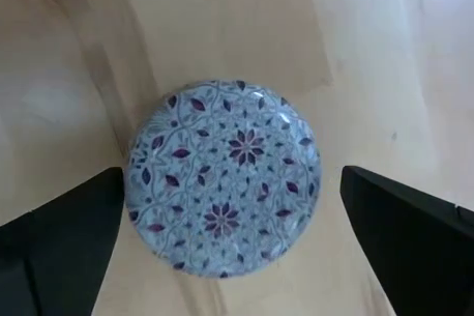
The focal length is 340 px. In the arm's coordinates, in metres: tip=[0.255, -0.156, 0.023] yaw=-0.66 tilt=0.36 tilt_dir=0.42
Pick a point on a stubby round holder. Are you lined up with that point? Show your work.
Stubby round holder: pixel (224, 178)
Going straight down, the gripper lands at: (242, 185)
Gap right in the image ≈ -0.008 m
Gap up in the image ≈ 0.004 m
Image right, in the arm's axes = (cos(yaw), sin(yaw)) = (cos(-0.66), sin(-0.66)) = (0.790, -0.613)
Image up, in the arm's axes = (-sin(yaw), cos(yaw)) = (0.613, 0.790)
Move = gap right × image right + gap up × image up = -0.008 × (0.790, -0.613) + 0.004 × (0.613, 0.790) = (-0.004, 0.008) m
Target = tip + move = (0.255, -0.156) + (-0.004, 0.008) = (0.251, -0.148) m
Length of the move = √((-0.004)² + 0.008²) = 0.009 m
Lined up (within 0.02 m)? 0.009 < 0.02, so yes
